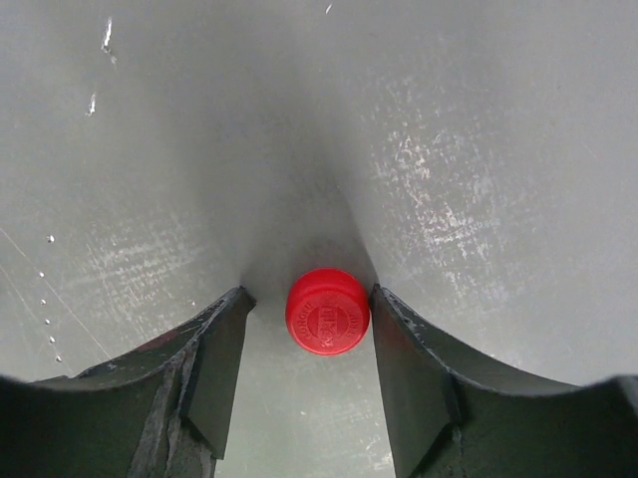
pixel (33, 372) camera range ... 16.1cm
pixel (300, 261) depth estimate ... 14.6cm
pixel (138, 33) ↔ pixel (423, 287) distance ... 13.1cm
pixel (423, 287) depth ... 15.1cm
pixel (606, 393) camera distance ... 3.7cm
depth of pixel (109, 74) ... 12.4cm
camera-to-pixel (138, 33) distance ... 12.1cm
